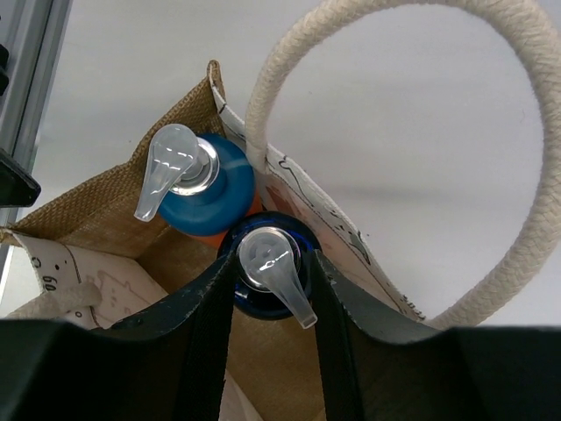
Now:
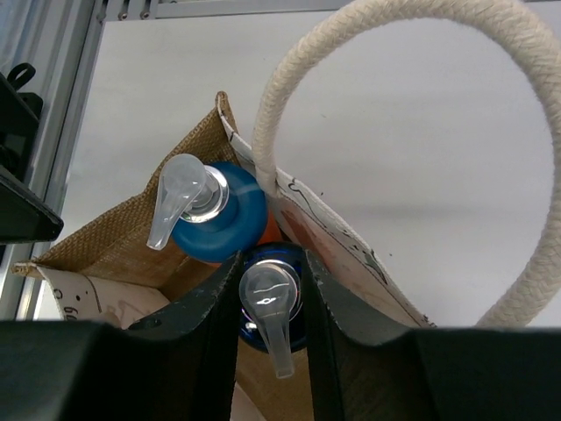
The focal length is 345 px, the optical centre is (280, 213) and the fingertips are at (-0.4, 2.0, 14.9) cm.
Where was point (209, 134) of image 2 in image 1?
[199, 105]
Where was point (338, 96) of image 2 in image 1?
[327, 71]
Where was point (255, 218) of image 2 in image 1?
[243, 194]
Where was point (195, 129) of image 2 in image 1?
[184, 98]
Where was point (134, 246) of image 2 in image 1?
[115, 215]
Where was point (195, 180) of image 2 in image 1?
[187, 152]
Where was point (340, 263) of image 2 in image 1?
[323, 241]
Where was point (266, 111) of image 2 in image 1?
[264, 87]
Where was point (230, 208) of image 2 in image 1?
[218, 182]
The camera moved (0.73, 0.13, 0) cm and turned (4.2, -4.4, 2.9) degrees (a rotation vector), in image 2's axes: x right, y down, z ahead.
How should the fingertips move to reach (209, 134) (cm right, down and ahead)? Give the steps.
Same point in image 1: (199, 105)
Lens distortion: small
Without the rotation = (199, 105) rotated by (-4.2, 4.4, -2.9) degrees = (223, 137)
Parallax in x = 223 − 209 = 14 px
Pixels from centre = 223 − 280 = -57 px
Depth = (focal length × move right − pixels from centre × move ahead) / parallax = (345 × 0.73 − (-57) × 0) / 14 = (251.85 − 0) / 14 = 251.85 / 14 = 18.0 cm
Right of the camera = (x − centre x) × depth / focal length = (209 − 280) × 18.0 / 345 = -3.7 cm
Down from the camera = (y − centre y) × depth / focal length = (134 − 213) × 18.0 / 345 = -4.1 cm
From the fingertips = (right, down, depth) − fingertips = (-3.7, -4.1, 18.0) − (-0.4, 2.0, 14.9) = (-3.3, -6.1, 3.1) cm
Between the fingers? no
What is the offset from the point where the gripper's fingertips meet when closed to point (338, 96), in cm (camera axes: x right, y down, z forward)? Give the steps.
Same point in image 1: (327, 71)
Lens distortion: small
Without the rotation = (327, 71) rotated by (-4.2, 4.4, -2.9) degrees = (346, 95)
Parallax in x = 346 − 338 = 8 px, too small to triangulate
Depth by eye ≈ 35.1 cm
Right of the camera = (x − centre x) × depth / focal length = (338 − 280) × 35.1 / 345 = 5.9 cm
Down from the camera = (y − centre y) × depth / focal length = (96 − 213) × 35.1 / 345 = -11.9 cm
From the fingertips = (right, down, depth) − fingertips = (5.9, -11.9, 35.1) − (-0.4, 2.0, 14.9) = (6.3, -13.9, 20.2) cm
Between the fingers? no
